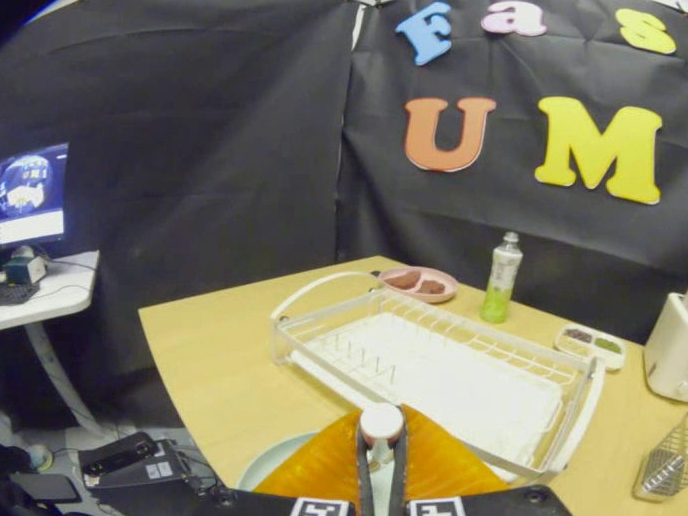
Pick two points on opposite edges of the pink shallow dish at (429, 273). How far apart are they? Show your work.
Real span ~ 19.9 cm
Edge pixels: (384, 270), (455, 293)
Apparent span = sqrt((455 - 384)**2 + (293 - 270)**2) = 75 px
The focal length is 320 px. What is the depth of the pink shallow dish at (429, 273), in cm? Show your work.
Distance = focal length * real span / apparent span = 320 * 19.9 / 75 = 84.9 cm
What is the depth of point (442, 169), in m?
0.900
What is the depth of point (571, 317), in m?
0.752
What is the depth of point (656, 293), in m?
0.589
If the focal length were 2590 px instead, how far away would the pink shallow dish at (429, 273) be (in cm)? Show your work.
Distance = focal length * real span / apparent span = 2590 * 19.9 / 75 = 687.2 cm
